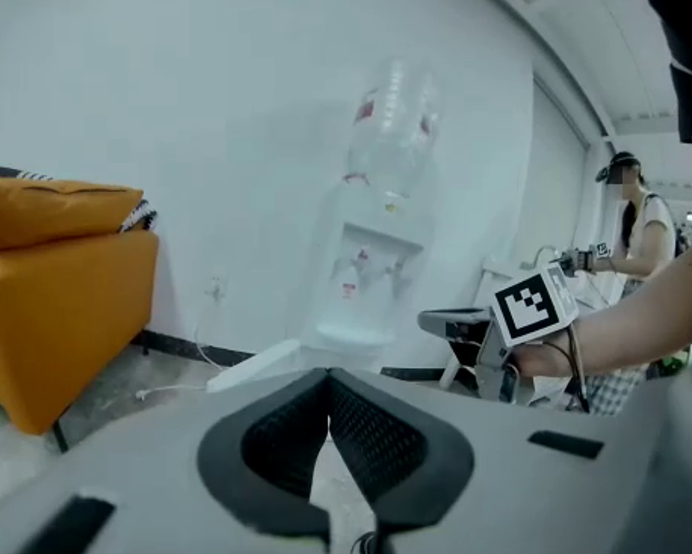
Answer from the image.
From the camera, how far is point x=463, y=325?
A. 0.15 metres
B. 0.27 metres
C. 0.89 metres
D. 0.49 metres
B
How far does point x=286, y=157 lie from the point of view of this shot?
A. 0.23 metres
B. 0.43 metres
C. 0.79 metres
C
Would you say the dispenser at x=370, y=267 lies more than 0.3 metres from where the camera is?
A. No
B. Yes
B
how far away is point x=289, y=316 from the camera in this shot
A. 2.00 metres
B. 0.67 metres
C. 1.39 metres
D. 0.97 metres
D
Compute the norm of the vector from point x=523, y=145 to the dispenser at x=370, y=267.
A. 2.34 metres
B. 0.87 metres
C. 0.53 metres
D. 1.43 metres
D
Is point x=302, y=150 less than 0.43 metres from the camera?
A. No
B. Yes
A
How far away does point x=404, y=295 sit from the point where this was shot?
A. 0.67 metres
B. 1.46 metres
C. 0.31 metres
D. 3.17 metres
A
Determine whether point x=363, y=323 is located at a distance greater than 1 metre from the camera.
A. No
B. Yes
A
